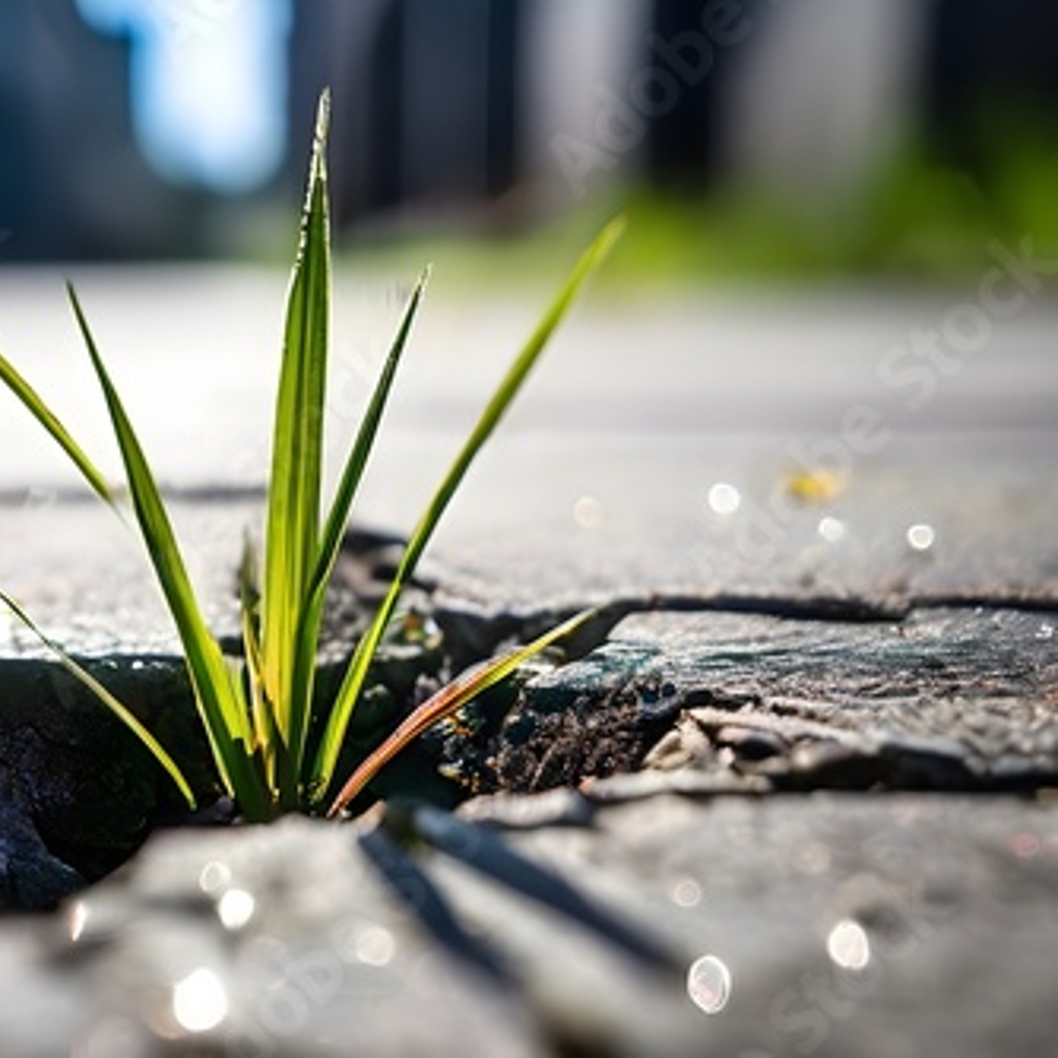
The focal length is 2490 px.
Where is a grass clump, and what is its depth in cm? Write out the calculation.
Pixel: (293, 540)
Edge pixels: (293, 806), (324, 96)
Size in the image = sqrt((324 - 293)^2 + (806 - 96)^2) = 711 px
Physical size ≈ 12.4 cm
Distance from the camera = focal length * physical size / size in the image = 2490 * 12.4 / 711 = 43.4 cm
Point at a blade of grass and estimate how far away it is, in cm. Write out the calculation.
Pixel: (296, 473)
Edge pixels: (283, 790), (327, 93)
Size in the image = sqrt((327 - 283)^2 + (790 - 93)^2) = 698 px
Physical size ≈ 12.1 cm
Distance from the camera = focal length * physical size / size in the image = 2490 * 12.1 / 698 = 43.2 cm
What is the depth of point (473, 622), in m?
0.545
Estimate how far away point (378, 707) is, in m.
0.511
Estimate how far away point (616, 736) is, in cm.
46.1
